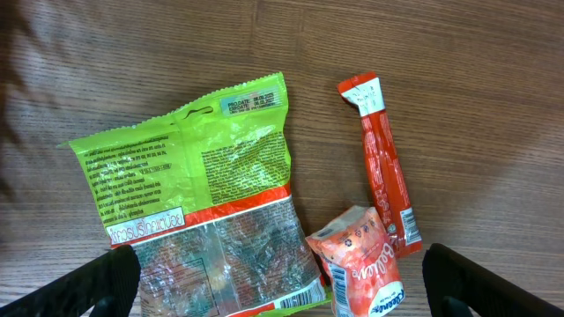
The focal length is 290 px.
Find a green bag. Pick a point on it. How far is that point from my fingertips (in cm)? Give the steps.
Where the fingertips would meet: pixel (280, 260), depth ≈ 9.5 cm
Green bag: pixel (195, 194), depth ≈ 18.7 cm
Ahead = object depth − fingertip depth = 18.7 − 9.5 = 9.2 cm
Right of the fingertips ≈ -5.7 cm
Down from the fingertips ≈ -1.1 cm
Distance = √(ahead² + right² + down²) = √(9.2² + (-5.7)² + (-1.1)²) = 10.9 cm
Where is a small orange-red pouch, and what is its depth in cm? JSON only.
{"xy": [361, 268], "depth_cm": 18.3}
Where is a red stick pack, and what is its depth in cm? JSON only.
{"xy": [383, 167], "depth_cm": 22.4}
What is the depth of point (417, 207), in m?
0.24
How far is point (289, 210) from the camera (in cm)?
19.5
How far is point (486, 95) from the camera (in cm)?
25.4
